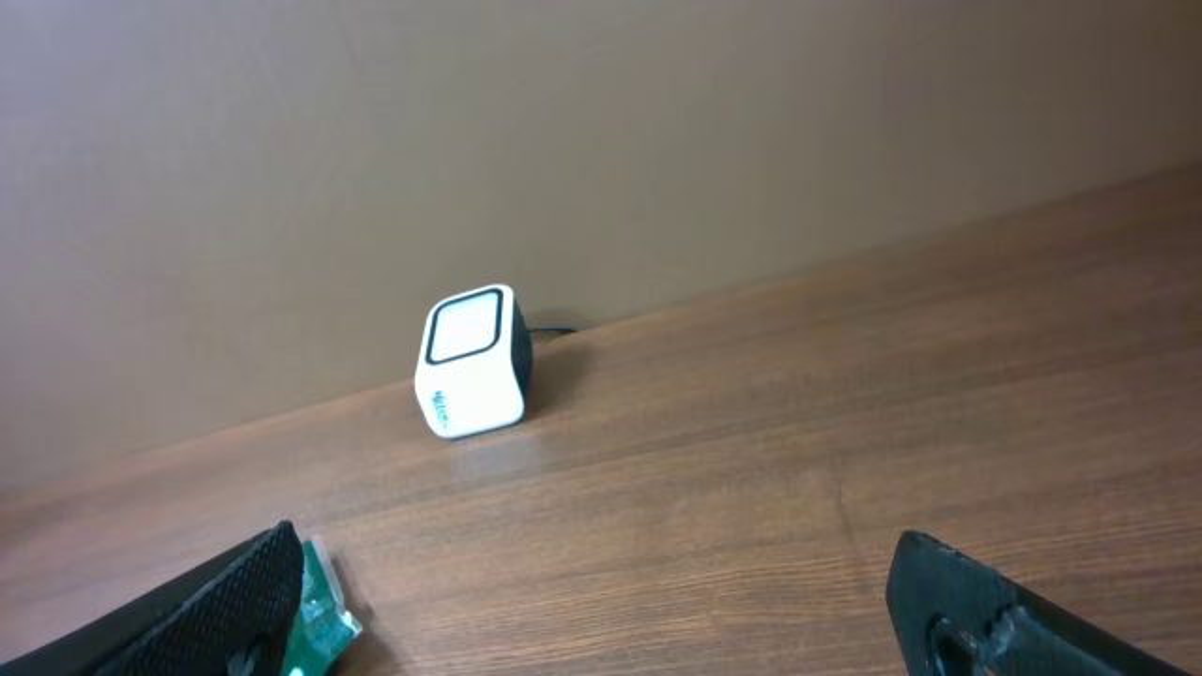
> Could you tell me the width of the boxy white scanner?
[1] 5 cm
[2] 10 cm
2
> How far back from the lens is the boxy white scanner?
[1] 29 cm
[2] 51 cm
2
